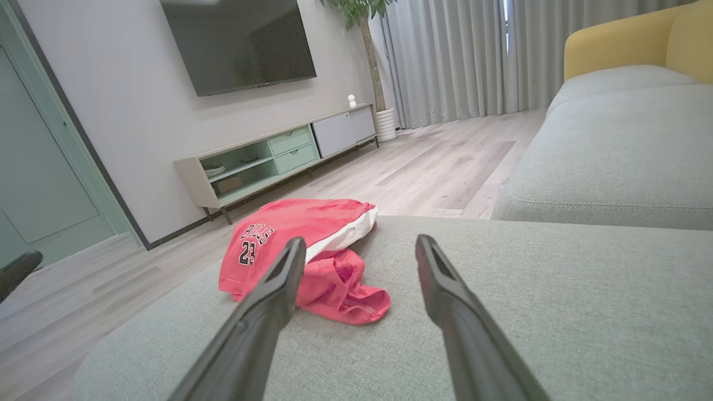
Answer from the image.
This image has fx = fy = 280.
the surface at [605, 47] camera range (m)	1.86
the surface at [252, 153] ↔ the surface at [661, 243] distance (m)	2.42
the surface at [661, 243] depth (from camera) (m)	0.27
the surface at [252, 153] z-depth (m)	2.29
